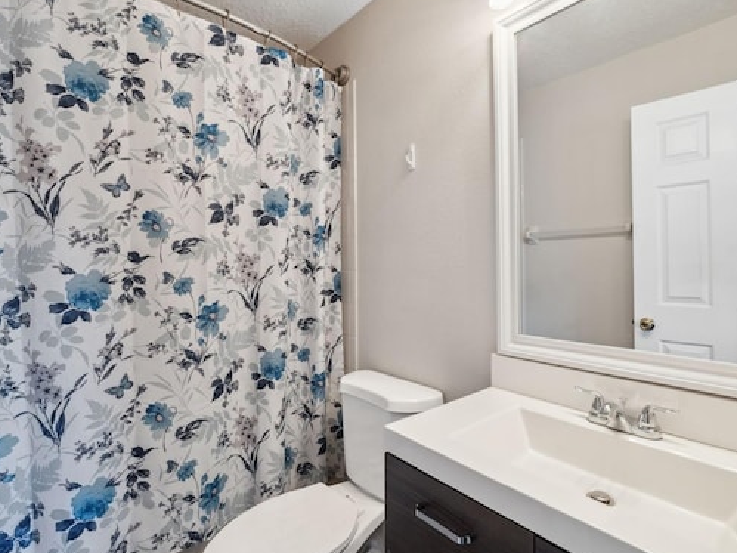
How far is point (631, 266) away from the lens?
0.92m

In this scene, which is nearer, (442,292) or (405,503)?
(405,503)

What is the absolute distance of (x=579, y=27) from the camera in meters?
0.99

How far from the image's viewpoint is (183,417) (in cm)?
140

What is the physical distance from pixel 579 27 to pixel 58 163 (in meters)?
1.51

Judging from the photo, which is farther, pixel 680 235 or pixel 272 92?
pixel 272 92

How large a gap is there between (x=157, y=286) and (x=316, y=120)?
0.94m

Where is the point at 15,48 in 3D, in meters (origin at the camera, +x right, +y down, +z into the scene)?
(-0.97, -0.63, 1.12)

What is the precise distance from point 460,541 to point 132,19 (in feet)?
5.54

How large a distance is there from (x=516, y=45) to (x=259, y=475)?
5.76 ft

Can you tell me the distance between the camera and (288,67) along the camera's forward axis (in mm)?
1605

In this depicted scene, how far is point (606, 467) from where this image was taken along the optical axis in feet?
2.73

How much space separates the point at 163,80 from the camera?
1.33 metres

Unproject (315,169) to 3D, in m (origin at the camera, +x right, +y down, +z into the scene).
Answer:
(-0.23, -0.48, 1.71)

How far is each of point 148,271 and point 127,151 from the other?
38cm

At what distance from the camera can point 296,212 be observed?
1673 mm

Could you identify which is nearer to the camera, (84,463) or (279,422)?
(84,463)

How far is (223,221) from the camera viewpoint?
57.6 inches

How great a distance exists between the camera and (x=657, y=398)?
83 cm

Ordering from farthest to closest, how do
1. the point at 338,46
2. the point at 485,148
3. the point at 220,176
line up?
the point at 338,46
the point at 220,176
the point at 485,148

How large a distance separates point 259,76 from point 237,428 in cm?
136

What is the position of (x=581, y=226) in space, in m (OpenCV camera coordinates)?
(0.58, -0.14, 1.01)

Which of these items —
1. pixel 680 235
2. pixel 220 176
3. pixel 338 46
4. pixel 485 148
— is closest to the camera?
pixel 680 235
